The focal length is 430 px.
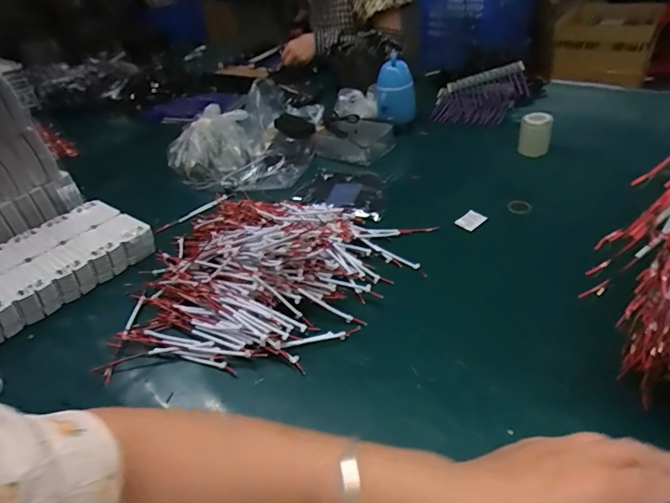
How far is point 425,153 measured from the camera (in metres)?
0.854

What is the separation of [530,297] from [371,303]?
193 millimetres

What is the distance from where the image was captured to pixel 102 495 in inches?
9.50

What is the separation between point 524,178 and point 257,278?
0.487 meters

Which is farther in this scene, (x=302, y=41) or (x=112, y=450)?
(x=302, y=41)

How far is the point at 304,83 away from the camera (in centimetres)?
124.5

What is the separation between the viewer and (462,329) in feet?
1.657

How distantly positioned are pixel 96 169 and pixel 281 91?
1.602 ft

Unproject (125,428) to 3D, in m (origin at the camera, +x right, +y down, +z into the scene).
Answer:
(-0.134, 0.114, 0.278)

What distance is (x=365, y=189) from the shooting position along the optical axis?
75.7 cm

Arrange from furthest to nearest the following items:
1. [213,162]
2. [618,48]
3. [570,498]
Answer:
1. [618,48]
2. [213,162]
3. [570,498]

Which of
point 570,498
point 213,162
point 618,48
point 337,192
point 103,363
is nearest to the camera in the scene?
point 570,498

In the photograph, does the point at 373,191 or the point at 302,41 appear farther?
the point at 302,41

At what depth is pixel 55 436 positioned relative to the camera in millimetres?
235

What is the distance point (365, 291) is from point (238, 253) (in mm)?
167

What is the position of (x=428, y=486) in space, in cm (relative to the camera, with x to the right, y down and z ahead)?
(5.5, 13.8, 25.5)

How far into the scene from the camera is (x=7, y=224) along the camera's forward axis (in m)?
0.665

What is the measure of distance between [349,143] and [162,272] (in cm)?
42.8

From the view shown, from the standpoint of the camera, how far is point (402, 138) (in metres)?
0.895

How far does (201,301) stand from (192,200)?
1.142 ft

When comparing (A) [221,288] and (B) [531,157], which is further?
(B) [531,157]

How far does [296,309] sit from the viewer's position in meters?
0.518

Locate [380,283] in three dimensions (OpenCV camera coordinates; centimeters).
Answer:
(5.9, 4.1, 57.0)
